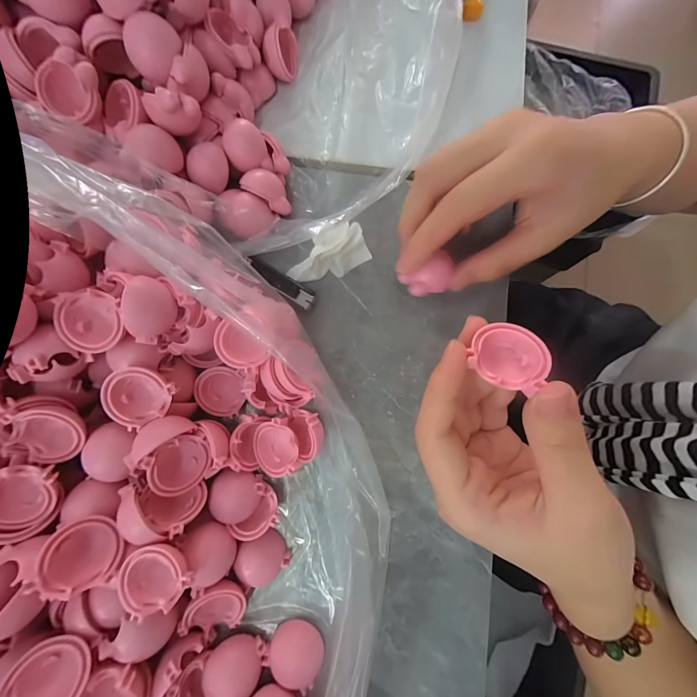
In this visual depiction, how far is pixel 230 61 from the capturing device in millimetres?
193

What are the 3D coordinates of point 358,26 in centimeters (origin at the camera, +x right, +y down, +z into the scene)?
(0.7, -24.1, 22.9)

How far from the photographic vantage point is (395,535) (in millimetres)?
181

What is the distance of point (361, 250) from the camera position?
197 mm

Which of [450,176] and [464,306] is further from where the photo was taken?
[464,306]

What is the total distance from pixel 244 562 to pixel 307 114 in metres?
0.294

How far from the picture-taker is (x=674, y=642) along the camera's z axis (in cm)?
19.3

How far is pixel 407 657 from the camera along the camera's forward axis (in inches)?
6.66

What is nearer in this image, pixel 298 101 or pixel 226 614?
pixel 226 614

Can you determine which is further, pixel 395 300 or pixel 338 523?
pixel 395 300

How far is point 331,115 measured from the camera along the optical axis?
221 millimetres

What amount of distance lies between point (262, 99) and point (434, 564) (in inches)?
12.82

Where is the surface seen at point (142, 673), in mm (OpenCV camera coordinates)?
(-95, 151, 141)

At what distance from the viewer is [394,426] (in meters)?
0.191

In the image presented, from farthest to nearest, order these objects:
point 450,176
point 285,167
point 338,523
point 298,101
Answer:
point 298,101 → point 285,167 → point 338,523 → point 450,176

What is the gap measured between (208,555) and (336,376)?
0.114 m

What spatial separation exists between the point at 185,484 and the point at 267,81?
26.6 centimetres

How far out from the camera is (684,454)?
16.8cm

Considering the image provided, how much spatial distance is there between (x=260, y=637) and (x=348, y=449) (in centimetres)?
11.1

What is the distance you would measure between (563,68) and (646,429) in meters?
0.941

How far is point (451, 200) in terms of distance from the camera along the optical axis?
0.150 meters

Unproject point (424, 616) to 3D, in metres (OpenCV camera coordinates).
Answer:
(0.043, 0.153, 0.174)

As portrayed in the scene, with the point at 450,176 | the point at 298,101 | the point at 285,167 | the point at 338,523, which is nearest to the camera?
the point at 450,176
